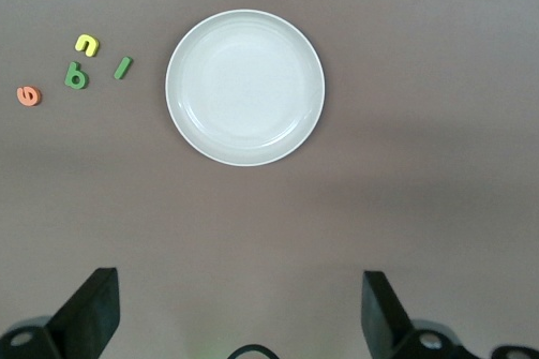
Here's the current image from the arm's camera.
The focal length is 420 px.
distance camera to the plate (centimetres): 54.0
the plate measured width (centimetres): 19.8
